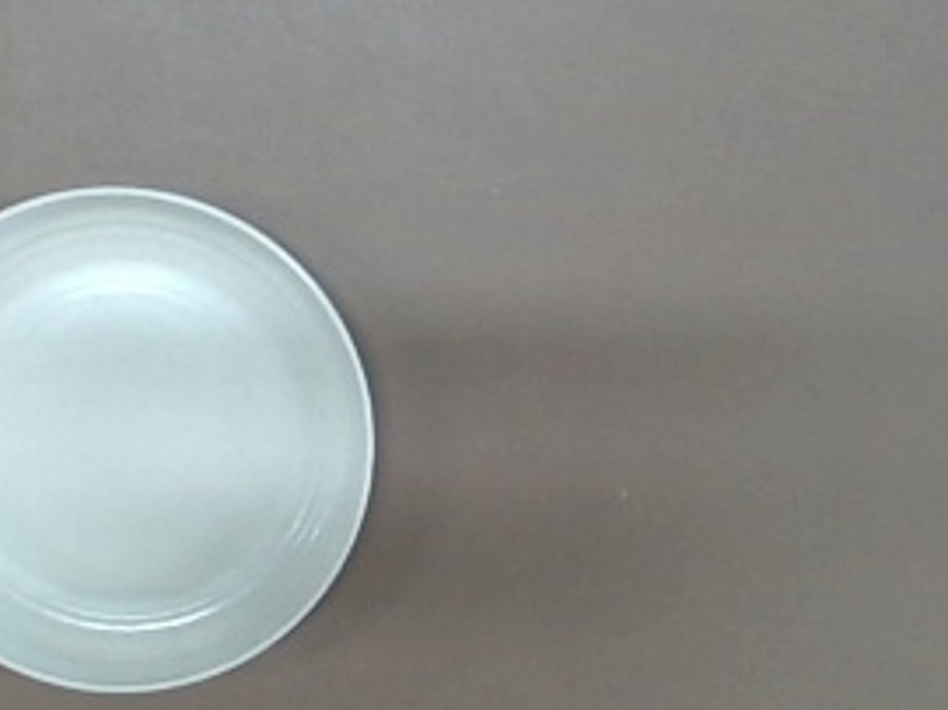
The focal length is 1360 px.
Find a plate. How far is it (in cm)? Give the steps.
Pixel: (113, 403)
Opposite edges: (117, 190), (117, 690)
Span in the image = 690 - 190 = 500 px
Actual span ~ 19.7 cm
Depth = focal length * actual span / span in the image = 1360 * 19.7 / 500 = 53.6 cm
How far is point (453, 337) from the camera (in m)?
0.537
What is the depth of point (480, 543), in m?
0.547
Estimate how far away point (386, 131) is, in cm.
52.8
